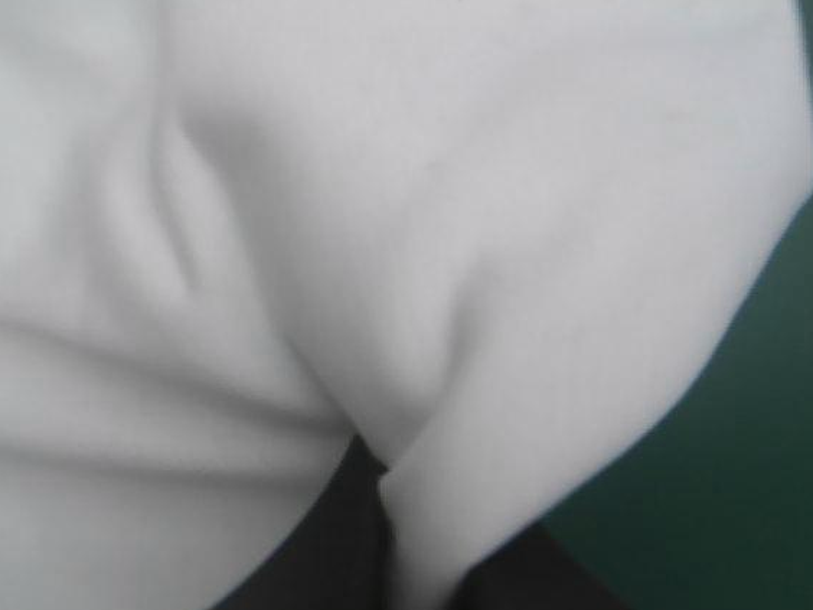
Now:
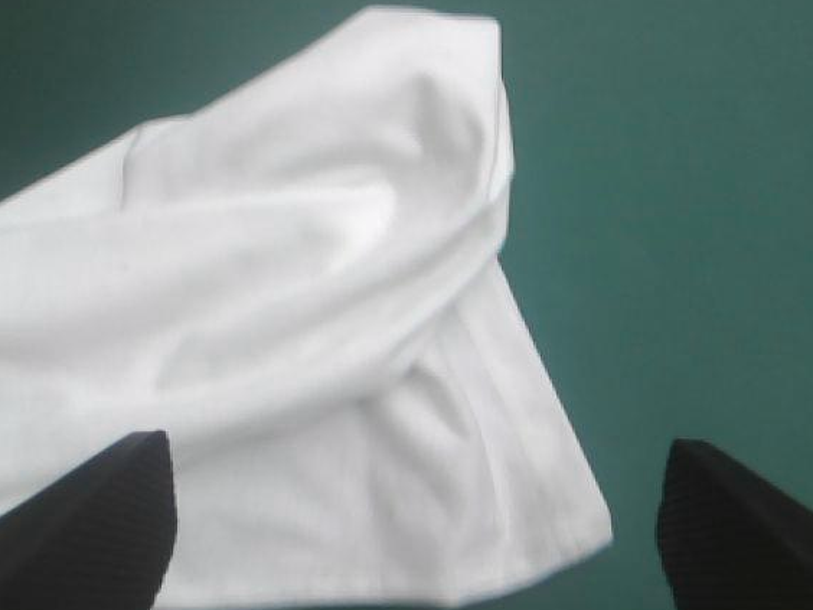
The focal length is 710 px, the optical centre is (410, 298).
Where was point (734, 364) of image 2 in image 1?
out of view
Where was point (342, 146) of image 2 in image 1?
out of view
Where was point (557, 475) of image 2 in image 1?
out of view
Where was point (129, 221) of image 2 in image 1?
out of view
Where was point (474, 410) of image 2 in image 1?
out of view
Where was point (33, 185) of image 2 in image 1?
out of view
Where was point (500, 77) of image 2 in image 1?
out of view
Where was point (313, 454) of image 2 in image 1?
out of view
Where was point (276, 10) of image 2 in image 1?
out of view
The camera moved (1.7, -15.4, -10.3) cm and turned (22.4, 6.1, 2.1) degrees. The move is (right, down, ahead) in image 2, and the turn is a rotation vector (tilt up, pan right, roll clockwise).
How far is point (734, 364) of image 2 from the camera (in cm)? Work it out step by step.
Match in image 1: out of view, so can't triangulate
Depth by eye ≈ 29.3 cm
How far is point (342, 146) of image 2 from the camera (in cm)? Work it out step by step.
Match in image 1: out of view, so can't triangulate
Depth by eye ≈ 29.1 cm
